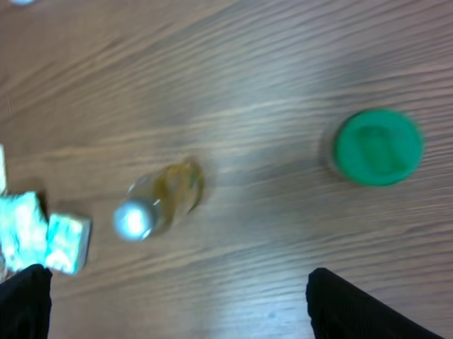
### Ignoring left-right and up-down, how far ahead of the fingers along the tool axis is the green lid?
Roughly 0.168 meters

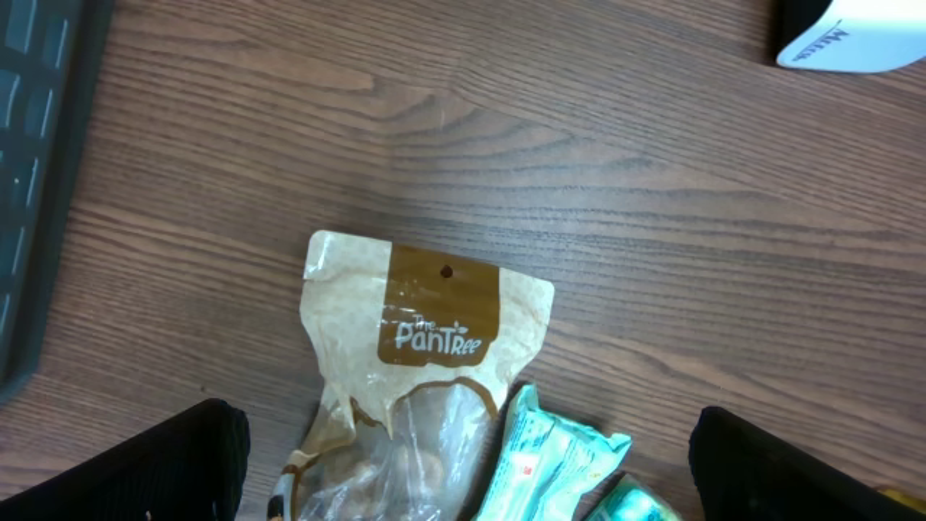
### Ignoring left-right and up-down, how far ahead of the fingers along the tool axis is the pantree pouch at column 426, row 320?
Roughly 0.143 meters

